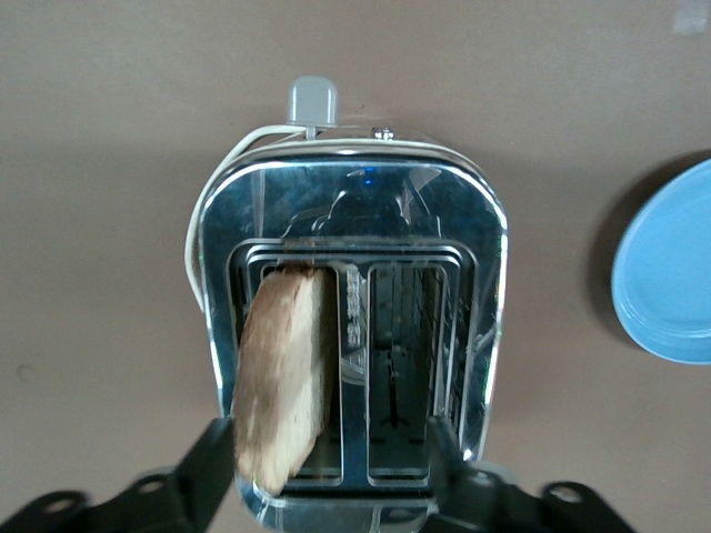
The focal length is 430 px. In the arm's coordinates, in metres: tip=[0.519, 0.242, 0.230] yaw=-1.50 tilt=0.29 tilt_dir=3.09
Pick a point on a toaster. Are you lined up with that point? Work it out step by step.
Toaster: pixel (379, 205)
Spot straight below the gripper: (343, 345)
Gap right in the picture ~ 0.018 m
Gap up in the picture ~ 0.074 m
Picture right, in the arm's axes = (cos(yaw), sin(yaw)) = (cos(-1.50), sin(-1.50)) = (0.071, -0.997)
Picture up, in the arm's axes = (-sin(yaw), cos(yaw)) = (0.997, 0.071)
Move = gap right * picture right + gap up * picture up = 0.018 * (0.071, -0.997) + 0.074 * (0.997, 0.071) = (0.075, -0.013) m
New position = tip + move = (0.519, 0.242) + (0.075, -0.013) = (0.594, 0.229) m
Distance to move = sqrt(0.075**2 + (-0.013)**2) = 0.076 m
Lined up (within 0.02 m)? 0.076 >= 0.02, so no
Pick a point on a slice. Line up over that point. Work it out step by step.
Slice: pixel (287, 360)
Spot straight below the gripper: (343, 345)
Gap right in the picture ~ -0.020 m
Gap up in the picture ~ 0.019 m (measured in the arm's xy plane; from this camera angle, the point appears below the landing spot)
Picture right, in the arm's axes = (cos(yaw), sin(yaw)) = (cos(-1.50), sin(-1.50)) = (0.071, -0.997)
Picture up, in the arm's axes = (-sin(yaw), cos(yaw)) = (0.997, 0.071)
Move = gap right * picture right + gap up * picture up = -0.020 * (0.071, -0.997) + 0.019 * (0.997, 0.071) = (0.018, 0.021) m
New position = tip + move = (0.519, 0.242) + (0.018, 0.021) = (0.537, 0.263) m
Distance to move = sqrt(0.018**2 + 0.021**2) = 0.028 m
Lined up already (within 0.02 m)? 0.028 >= 0.02, so no
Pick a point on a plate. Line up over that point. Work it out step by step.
Plate: pixel (662, 260)
Spot straight below the gripper: (343, 345)
Gap right in the picture ~ 0.273 m
Gap up in the picture ~ -0.019 m (measured in the arm's xy plane; from this camera angle, the point appears above the landing spot)
Picture right, in the arm's axes = (cos(yaw), sin(yaw)) = (cos(-1.50), sin(-1.50)) = (0.071, -0.997)
Picture up, in the arm's axes = (-sin(yaw), cos(yaw)) = (0.997, 0.071)
Move = gap right * picture right + gap up * picture up = 0.273 * (0.071, -0.997) + (-0.019) * (0.997, 0.071) = (0.000, -0.274) m
New position = tip + move = (0.519, 0.242) + (0.000, -0.274) = (0.519, -0.032) m
Distance to move = sqrt(0.000**2 + (-0.274)**2) = 0.274 m
Lined up already (within 0.02 m)? 0.274 >= 0.02, so no
